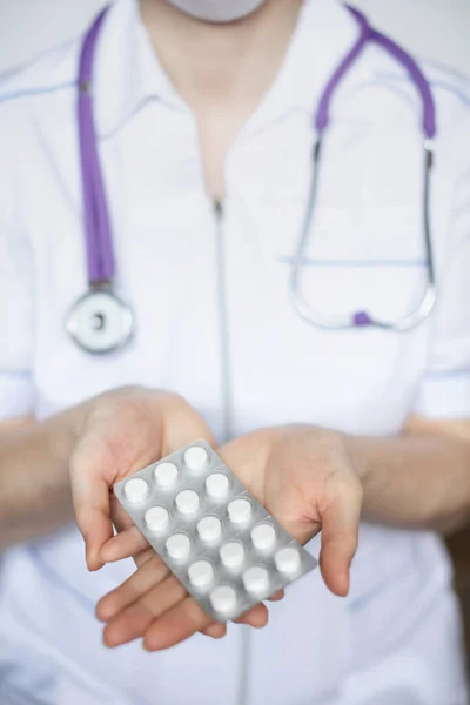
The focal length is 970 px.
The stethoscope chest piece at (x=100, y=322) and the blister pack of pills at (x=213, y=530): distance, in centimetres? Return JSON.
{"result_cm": 16.4}

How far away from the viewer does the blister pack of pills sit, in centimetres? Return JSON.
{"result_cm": 51.5}

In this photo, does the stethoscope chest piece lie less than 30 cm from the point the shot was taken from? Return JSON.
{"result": false}

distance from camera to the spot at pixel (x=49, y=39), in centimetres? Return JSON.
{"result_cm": 63.3}

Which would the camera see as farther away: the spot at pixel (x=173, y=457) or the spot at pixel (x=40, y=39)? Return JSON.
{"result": "spot at pixel (x=40, y=39)"}

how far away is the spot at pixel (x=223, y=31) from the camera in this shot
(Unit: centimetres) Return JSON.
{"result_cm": 61.6}

